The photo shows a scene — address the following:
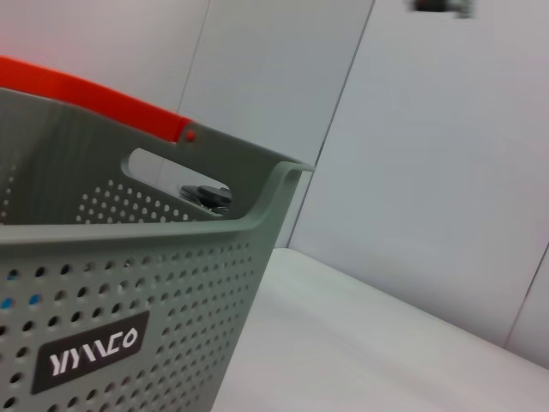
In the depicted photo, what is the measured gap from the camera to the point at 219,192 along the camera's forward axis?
1.886 feet

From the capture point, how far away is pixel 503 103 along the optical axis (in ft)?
2.659

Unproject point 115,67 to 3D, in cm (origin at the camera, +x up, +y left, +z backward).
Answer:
(13.7, 14.8, -50.7)

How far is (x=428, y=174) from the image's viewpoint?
0.858 meters

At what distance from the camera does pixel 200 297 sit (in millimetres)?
279

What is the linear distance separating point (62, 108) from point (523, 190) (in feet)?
2.189

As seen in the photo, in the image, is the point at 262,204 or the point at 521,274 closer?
the point at 262,204

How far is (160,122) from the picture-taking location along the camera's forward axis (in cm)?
42.8

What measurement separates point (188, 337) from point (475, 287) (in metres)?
0.664

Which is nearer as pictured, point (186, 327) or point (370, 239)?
point (186, 327)

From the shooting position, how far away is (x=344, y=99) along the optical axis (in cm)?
91.3

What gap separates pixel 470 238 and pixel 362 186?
0.631 feet

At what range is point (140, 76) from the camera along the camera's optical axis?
53.7cm

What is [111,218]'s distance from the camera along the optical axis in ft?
1.465

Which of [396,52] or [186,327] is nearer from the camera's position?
[186,327]

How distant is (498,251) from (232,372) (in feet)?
1.759

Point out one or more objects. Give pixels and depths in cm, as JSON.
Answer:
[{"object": "orange clip", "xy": [95, 98], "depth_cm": 44.5}]

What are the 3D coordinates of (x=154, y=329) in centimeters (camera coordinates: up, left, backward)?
(-5.7, 5.4, -25.0)
